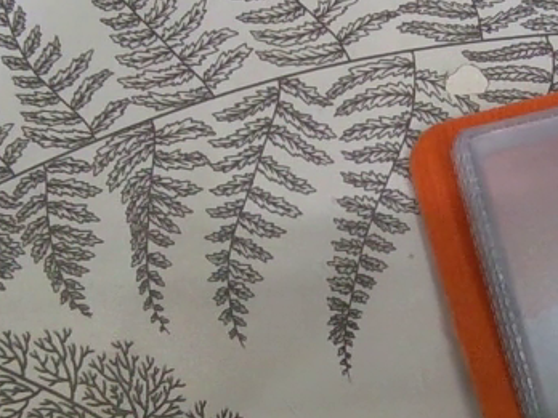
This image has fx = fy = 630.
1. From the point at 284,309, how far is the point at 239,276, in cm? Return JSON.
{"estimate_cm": 0.9}
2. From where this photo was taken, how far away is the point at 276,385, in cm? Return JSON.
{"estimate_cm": 10.1}
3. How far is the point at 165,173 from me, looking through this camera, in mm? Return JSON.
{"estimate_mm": 110}
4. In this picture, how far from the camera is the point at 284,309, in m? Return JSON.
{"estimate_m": 0.103}
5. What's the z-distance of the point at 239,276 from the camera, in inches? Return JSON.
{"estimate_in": 4.1}
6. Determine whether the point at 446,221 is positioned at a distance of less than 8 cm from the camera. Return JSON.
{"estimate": false}
